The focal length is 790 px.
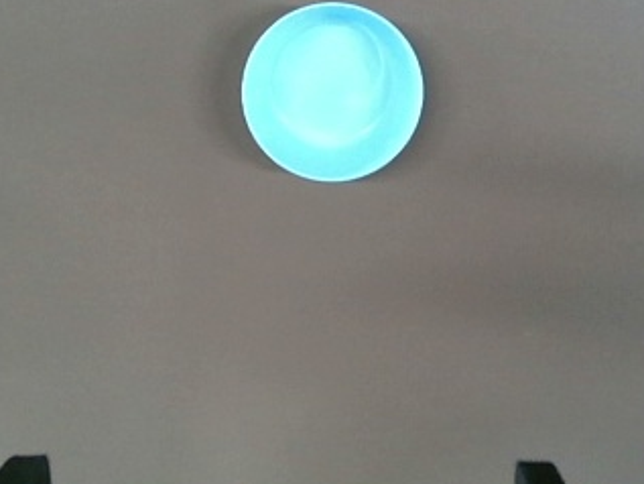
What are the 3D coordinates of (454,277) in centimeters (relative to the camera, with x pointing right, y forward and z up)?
(10.2, 60.8, -2.7)

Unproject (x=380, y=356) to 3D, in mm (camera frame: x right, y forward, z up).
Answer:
(47, 632, -90)

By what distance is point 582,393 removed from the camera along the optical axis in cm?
64.5

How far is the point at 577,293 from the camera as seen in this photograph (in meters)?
0.61

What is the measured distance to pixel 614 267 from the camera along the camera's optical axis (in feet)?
1.99

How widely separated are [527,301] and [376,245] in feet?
0.42

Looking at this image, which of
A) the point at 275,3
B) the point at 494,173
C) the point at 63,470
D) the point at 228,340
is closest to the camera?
the point at 275,3

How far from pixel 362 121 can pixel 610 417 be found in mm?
327

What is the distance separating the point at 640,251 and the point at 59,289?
1.467 ft

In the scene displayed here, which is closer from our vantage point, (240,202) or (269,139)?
(269,139)

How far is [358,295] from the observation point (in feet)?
2.01

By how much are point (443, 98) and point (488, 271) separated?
14.0cm

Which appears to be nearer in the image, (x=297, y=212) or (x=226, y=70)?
(x=226, y=70)

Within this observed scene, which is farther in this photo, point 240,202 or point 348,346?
point 348,346

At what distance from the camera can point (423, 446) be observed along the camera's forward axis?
662mm

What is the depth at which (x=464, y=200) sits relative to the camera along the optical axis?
0.59m

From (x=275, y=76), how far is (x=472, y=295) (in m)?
0.23

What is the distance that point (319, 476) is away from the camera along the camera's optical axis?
0.67 meters

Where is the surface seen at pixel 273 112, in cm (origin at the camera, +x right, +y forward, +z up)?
(-3.4, 55.0, 9.1)

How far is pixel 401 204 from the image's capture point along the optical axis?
587 mm

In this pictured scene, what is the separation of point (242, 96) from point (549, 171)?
0.762 ft

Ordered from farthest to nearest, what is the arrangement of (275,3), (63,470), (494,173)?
1. (63,470)
2. (494,173)
3. (275,3)

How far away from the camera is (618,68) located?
551 millimetres
